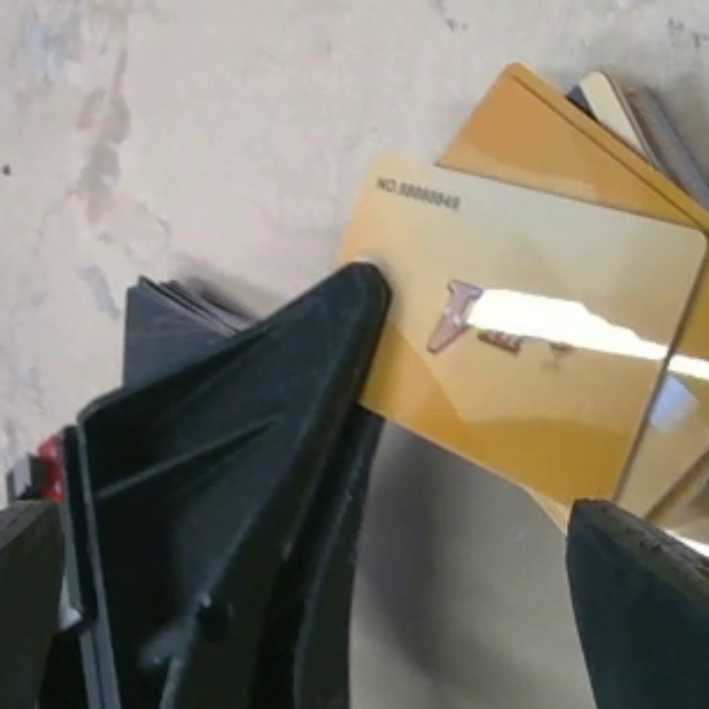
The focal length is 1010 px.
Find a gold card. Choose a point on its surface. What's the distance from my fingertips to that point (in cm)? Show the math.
Where the fingertips would meet: pixel (309, 530), depth ≈ 14.8 cm
Gold card: pixel (538, 279), depth ≈ 19.4 cm
Ahead = object depth - fingertip depth = 19.4 - 14.8 = 4.6 cm
Right of the fingertips ≈ 4.4 cm
Down from the fingertips ≈ -4.0 cm
Total distance = √(ahead² + right² + down²) = √(4.6² + 4.4² + (-4.0)²) = 7.5 cm
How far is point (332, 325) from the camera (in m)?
0.218
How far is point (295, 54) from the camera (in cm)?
29.7
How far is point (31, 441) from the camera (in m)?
0.495
